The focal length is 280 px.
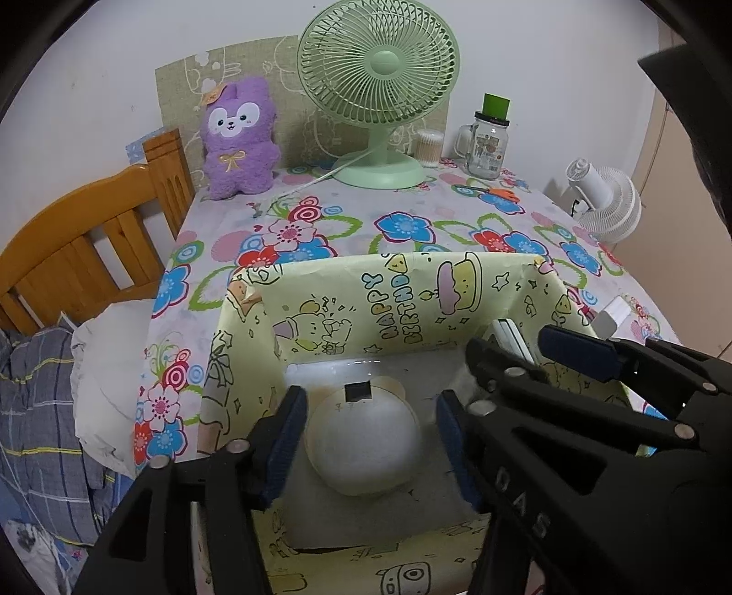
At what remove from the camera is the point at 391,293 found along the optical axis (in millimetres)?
161

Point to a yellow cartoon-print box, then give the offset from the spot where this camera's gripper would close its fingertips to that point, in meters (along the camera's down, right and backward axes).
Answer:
(412, 293), offset (-0.051, 0.026, -0.034)

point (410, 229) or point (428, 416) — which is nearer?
point (428, 416)

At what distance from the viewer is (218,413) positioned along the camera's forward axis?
0.09 m

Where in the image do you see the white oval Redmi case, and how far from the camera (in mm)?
[364, 451], 157 mm

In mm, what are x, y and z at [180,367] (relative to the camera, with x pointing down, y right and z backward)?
(41, -166, -205)

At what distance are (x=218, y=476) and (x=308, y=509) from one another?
4.28 inches

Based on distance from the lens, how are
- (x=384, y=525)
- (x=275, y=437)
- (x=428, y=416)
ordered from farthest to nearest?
(x=428, y=416)
(x=384, y=525)
(x=275, y=437)

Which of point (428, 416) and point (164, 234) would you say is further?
point (164, 234)

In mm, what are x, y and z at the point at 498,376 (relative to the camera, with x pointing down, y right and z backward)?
(19, 44, -86)

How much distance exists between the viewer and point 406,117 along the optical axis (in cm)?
32.4

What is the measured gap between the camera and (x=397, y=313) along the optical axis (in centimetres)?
17.3

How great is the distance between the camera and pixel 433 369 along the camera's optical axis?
0.667ft

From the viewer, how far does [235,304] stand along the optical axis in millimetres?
128

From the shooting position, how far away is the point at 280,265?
5.48 inches

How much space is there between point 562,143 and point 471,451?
38.86 inches

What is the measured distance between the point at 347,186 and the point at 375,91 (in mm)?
175

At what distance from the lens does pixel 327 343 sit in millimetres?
183

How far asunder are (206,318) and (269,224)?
168 millimetres
